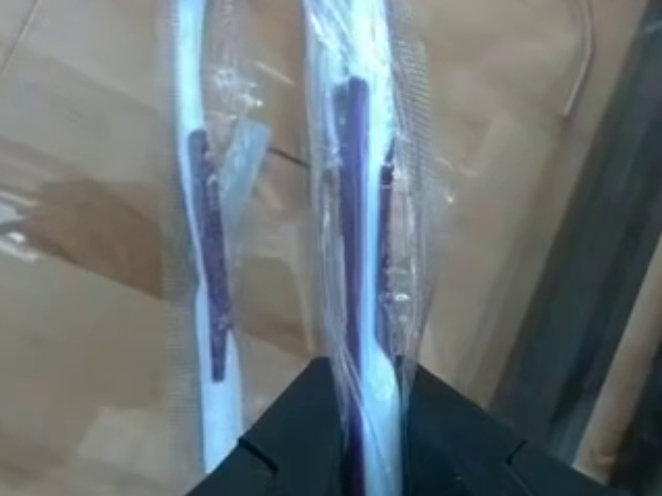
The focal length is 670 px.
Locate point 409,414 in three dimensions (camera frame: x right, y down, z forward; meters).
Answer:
(0.010, 0.021, 0.085)

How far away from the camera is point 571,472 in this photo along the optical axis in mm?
68

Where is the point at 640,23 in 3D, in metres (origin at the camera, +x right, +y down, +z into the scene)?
(0.097, -0.070, 0.217)

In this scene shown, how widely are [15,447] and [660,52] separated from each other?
0.21 metres

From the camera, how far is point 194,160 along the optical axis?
0.16 m

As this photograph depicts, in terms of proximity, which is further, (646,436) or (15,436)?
(646,436)

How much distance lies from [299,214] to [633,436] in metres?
0.13

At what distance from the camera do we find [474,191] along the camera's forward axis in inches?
7.89

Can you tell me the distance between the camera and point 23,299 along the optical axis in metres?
0.16

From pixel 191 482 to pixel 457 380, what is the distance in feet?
0.27

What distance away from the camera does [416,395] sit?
89mm

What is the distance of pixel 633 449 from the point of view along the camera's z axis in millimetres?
212

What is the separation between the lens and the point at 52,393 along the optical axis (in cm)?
16.0

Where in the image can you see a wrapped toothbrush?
[357, 158]

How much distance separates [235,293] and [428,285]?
0.192 feet

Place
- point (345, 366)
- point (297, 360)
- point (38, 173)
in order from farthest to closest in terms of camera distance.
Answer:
point (297, 360)
point (38, 173)
point (345, 366)

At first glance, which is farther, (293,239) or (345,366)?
(293,239)

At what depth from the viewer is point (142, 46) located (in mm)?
164
